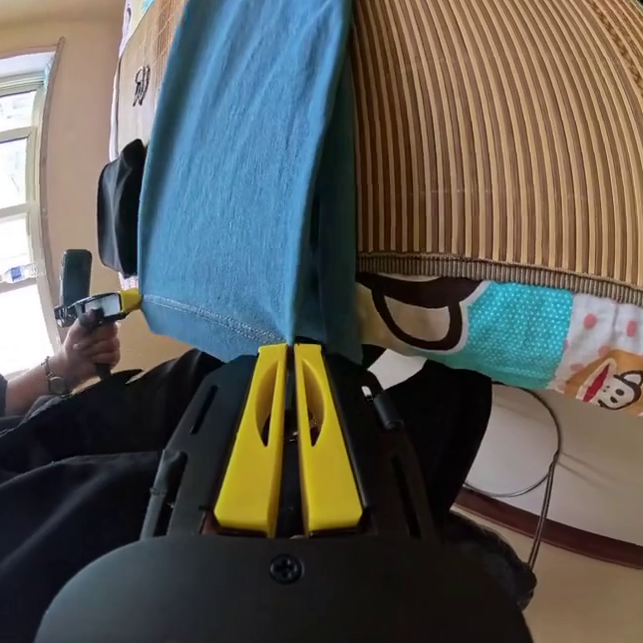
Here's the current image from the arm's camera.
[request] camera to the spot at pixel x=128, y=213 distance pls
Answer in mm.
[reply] 482 mm.
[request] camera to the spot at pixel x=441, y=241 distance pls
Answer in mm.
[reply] 171 mm.
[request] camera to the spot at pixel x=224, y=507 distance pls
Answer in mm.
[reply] 53 mm.
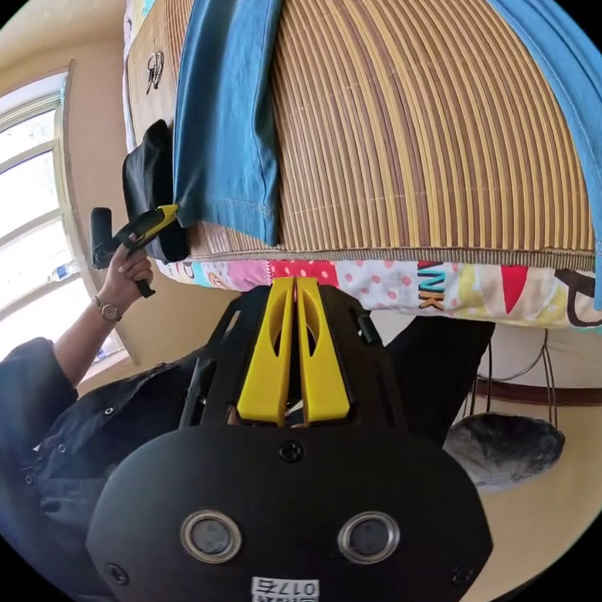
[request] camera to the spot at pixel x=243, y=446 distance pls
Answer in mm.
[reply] 47 mm.
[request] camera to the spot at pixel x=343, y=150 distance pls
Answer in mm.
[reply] 150 mm.
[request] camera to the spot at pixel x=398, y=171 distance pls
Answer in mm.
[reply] 134 mm.
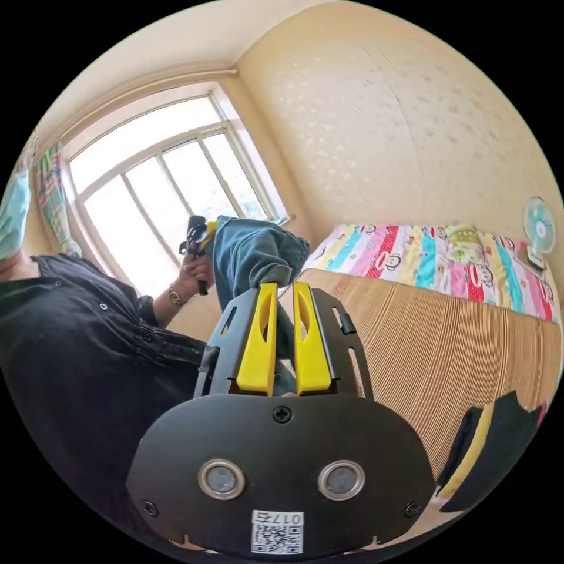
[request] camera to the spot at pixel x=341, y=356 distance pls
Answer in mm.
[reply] 68 mm.
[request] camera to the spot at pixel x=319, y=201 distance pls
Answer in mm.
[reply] 1777 mm.
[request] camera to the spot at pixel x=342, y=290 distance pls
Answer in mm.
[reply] 999 mm.
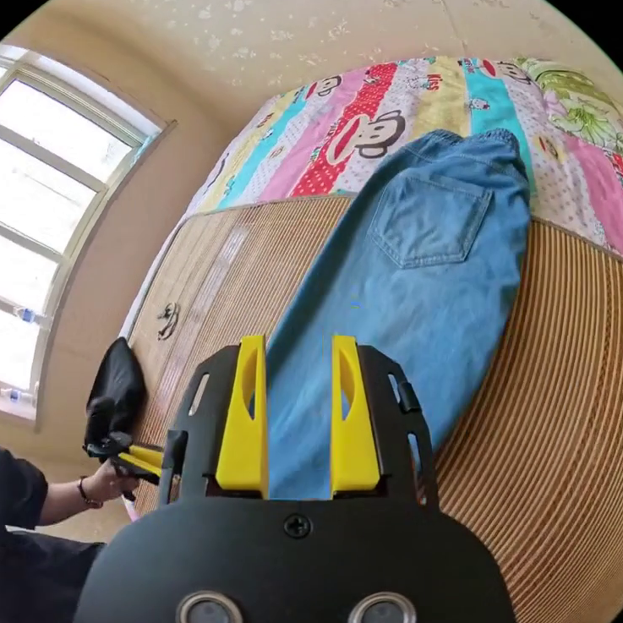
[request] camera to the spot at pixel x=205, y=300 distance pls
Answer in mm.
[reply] 486 mm.
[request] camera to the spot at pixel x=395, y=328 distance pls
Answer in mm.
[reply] 251 mm.
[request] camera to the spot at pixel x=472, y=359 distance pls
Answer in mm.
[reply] 196 mm.
